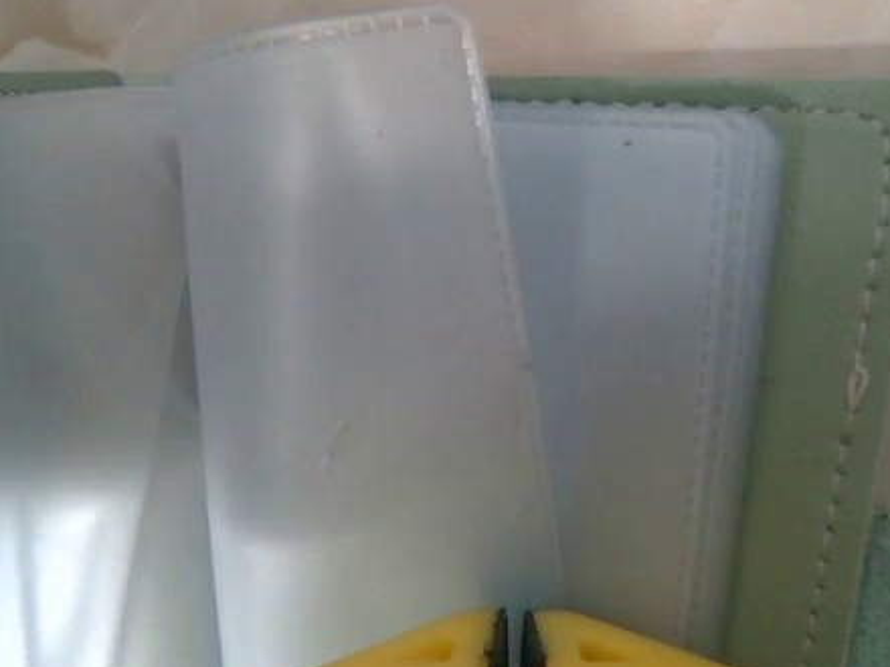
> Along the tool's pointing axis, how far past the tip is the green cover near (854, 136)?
1.0 cm
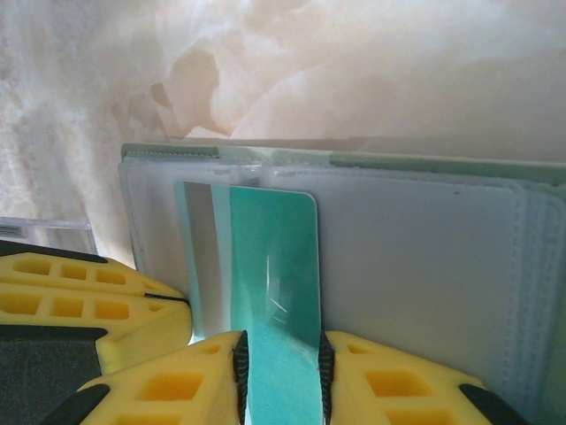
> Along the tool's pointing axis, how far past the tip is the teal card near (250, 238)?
1.8 cm
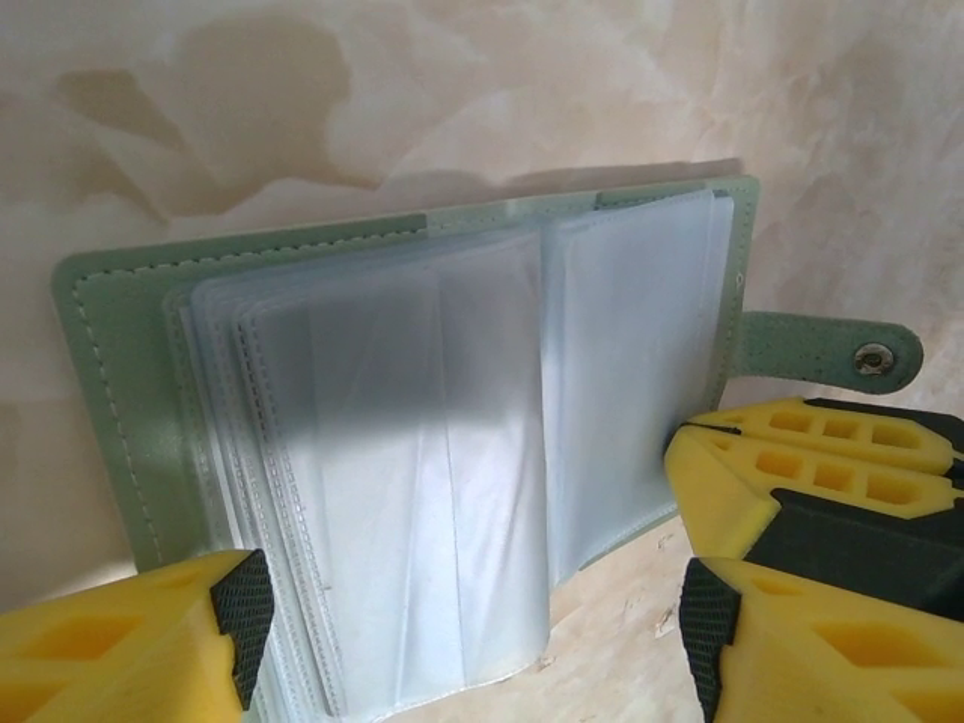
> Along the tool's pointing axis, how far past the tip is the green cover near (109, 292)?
1.1 cm
